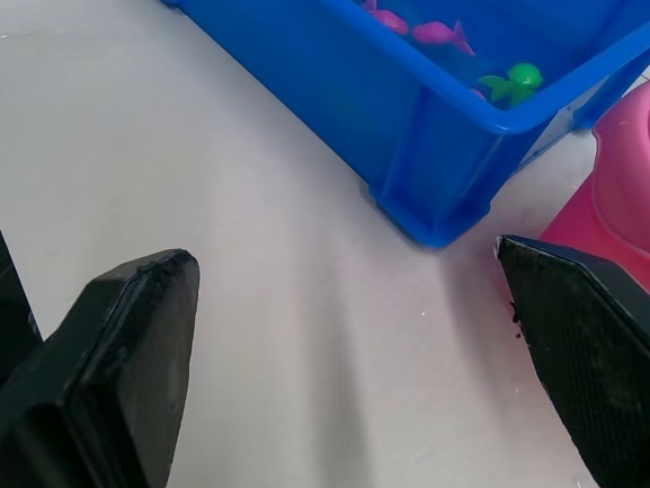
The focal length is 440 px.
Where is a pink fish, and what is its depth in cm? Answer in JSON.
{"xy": [434, 32], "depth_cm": 28.0}
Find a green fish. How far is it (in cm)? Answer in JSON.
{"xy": [524, 76], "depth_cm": 25.5}
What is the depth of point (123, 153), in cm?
24.2
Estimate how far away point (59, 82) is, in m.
0.270
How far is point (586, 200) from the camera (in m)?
0.168
